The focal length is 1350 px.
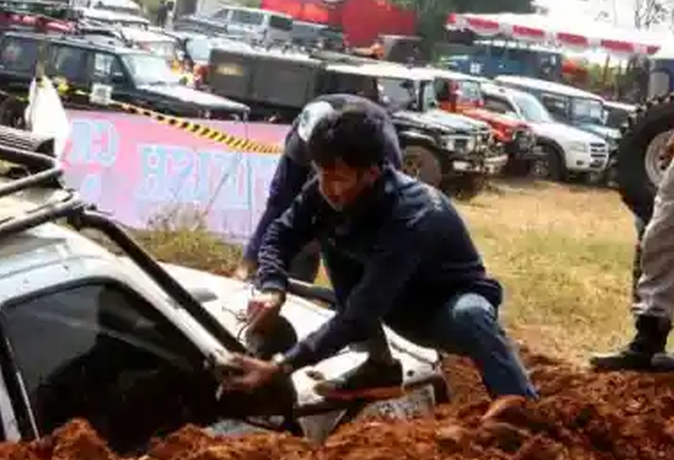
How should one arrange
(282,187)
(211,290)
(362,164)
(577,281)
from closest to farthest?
(362,164), (211,290), (282,187), (577,281)

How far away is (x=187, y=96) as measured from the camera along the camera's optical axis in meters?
18.1

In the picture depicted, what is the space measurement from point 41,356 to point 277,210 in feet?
9.51

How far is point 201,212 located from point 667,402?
22.1ft

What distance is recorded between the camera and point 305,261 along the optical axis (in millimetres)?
7463

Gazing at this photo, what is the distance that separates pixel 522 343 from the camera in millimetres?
8144

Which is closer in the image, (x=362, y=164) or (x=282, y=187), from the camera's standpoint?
(x=362, y=164)

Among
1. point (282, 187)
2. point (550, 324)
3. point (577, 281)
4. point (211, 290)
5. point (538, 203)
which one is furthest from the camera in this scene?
point (538, 203)

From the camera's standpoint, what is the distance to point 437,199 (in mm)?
4242

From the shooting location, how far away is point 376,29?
4852 centimetres

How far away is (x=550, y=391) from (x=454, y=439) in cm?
184

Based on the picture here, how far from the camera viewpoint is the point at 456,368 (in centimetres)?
552

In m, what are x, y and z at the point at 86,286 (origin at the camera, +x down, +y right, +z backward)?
(0.14, -0.60, -3.23)

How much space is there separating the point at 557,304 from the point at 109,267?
7387 millimetres

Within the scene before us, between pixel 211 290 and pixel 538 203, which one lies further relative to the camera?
pixel 538 203

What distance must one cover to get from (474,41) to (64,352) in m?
42.1

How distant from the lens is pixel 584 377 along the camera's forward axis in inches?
205

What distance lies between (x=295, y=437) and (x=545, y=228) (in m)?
13.2

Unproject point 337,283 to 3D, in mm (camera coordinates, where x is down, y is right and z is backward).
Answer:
(181, 3, -4610)

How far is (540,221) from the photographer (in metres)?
17.2

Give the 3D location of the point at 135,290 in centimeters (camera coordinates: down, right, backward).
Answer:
(15, -50, -336)

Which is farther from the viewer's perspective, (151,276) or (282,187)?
(282,187)

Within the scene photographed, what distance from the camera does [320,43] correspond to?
40610 millimetres
